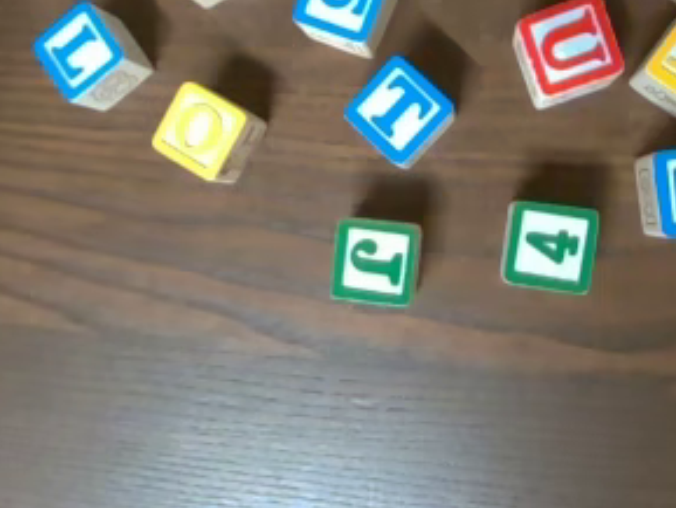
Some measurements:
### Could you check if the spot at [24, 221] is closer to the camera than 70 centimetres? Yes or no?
Yes

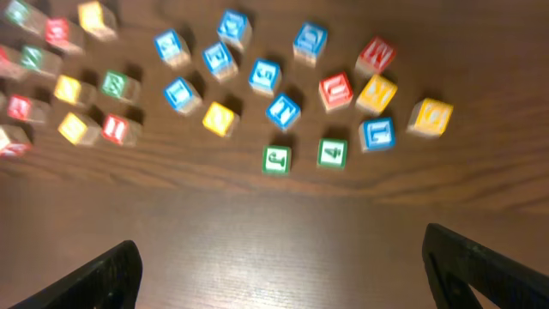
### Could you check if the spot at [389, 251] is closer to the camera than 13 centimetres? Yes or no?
No

